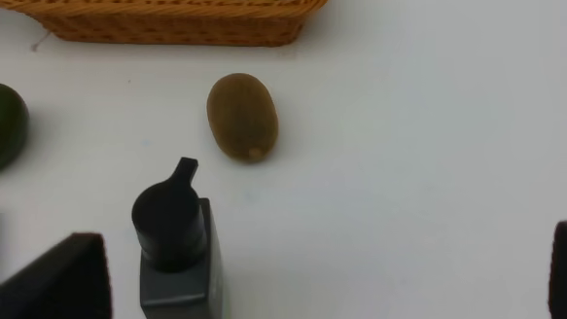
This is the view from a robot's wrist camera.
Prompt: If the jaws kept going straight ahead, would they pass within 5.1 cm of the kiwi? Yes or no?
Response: No

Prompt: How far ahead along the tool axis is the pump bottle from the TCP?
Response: About 12.8 cm

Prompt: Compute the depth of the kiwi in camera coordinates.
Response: About 44.5 cm

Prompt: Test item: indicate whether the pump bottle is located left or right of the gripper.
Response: Left

